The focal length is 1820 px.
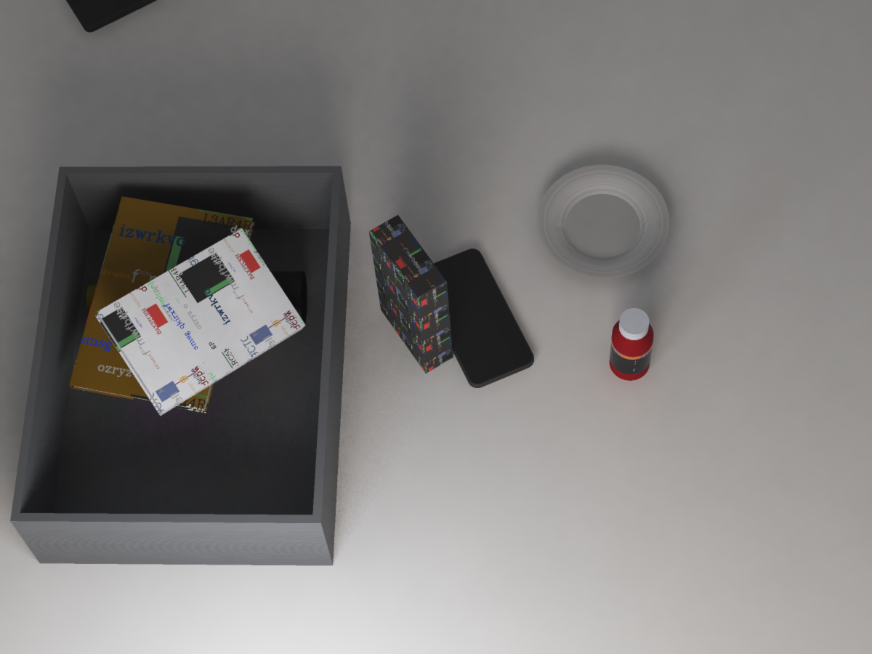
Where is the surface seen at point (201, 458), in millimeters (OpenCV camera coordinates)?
(-244, 137, 1893)

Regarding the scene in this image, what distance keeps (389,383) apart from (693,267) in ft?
1.165

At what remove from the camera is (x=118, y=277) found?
6.202ft

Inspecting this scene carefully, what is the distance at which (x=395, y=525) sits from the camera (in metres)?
1.854

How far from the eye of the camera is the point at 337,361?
1.878 metres

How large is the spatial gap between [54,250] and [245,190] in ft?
0.699

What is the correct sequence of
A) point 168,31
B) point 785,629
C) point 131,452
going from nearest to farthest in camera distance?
point 785,629, point 131,452, point 168,31

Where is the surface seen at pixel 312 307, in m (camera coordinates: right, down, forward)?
(-0.134, -0.022, 1.969)

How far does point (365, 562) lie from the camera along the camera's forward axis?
6.026 feet

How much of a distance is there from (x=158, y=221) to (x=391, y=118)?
322mm

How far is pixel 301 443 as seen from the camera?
1896 mm

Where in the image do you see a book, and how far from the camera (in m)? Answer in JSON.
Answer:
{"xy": [200, 321], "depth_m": 1.839}

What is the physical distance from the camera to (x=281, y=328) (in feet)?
6.113

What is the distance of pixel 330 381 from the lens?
1.816 metres

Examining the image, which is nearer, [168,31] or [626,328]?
[626,328]

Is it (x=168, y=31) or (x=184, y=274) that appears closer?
(x=184, y=274)

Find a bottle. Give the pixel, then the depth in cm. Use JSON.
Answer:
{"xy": [631, 345], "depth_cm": 185.1}

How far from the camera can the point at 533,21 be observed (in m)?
2.132

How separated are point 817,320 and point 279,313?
1.880ft
